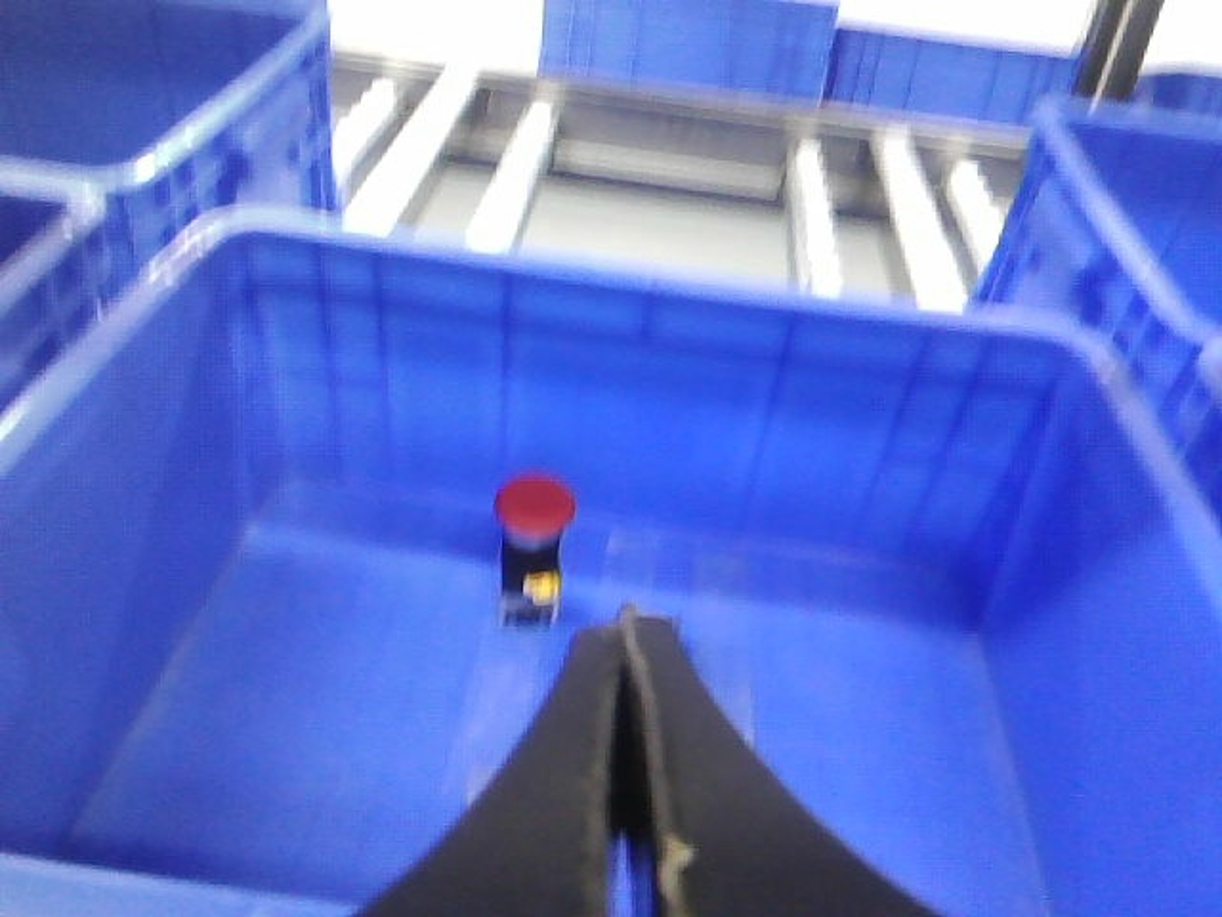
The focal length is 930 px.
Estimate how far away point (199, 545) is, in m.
0.450
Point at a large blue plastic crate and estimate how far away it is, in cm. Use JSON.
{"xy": [930, 549], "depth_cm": 51.4}
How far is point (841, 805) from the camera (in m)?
0.417
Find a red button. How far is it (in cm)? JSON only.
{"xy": [537, 505], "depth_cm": 43.9}
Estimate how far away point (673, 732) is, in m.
0.087
